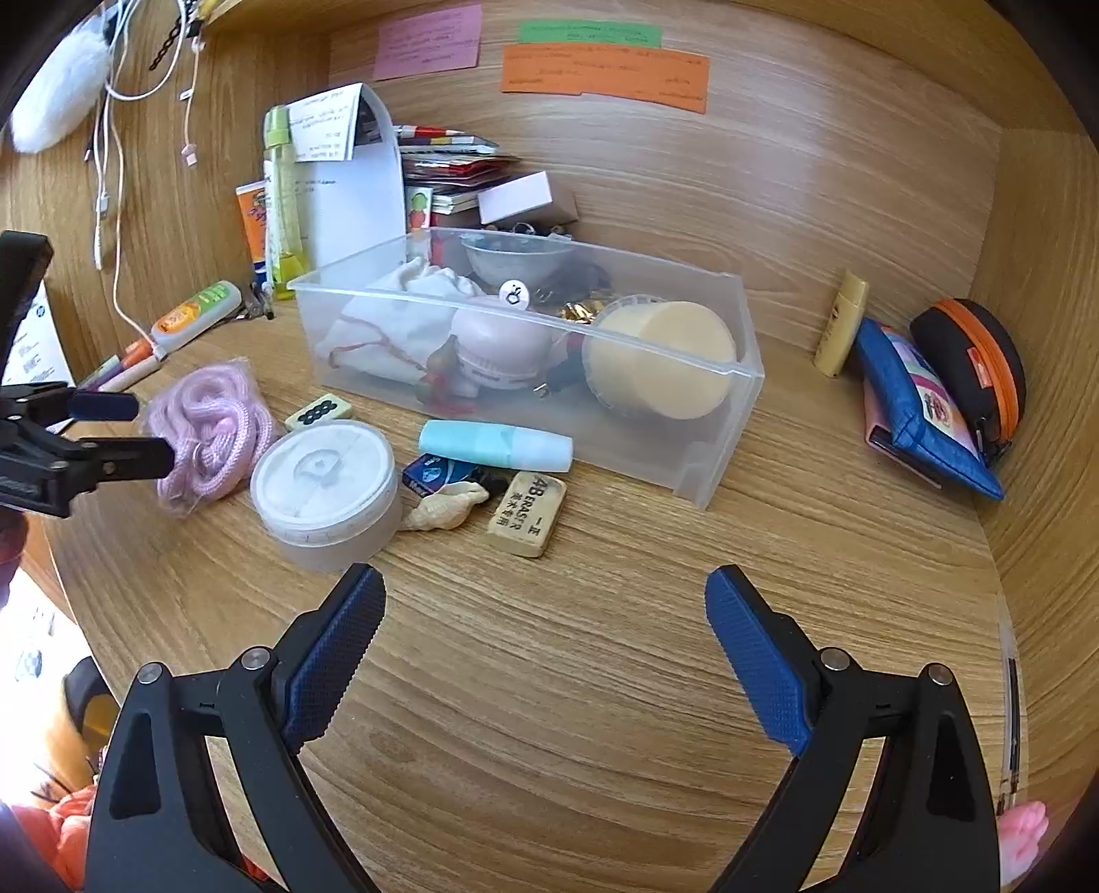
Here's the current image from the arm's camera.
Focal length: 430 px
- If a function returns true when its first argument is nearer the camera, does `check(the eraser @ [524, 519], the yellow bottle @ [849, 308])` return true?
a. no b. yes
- b
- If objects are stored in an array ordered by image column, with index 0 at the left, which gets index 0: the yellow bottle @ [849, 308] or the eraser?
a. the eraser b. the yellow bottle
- a
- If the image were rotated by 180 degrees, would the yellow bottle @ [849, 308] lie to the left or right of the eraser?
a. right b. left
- b
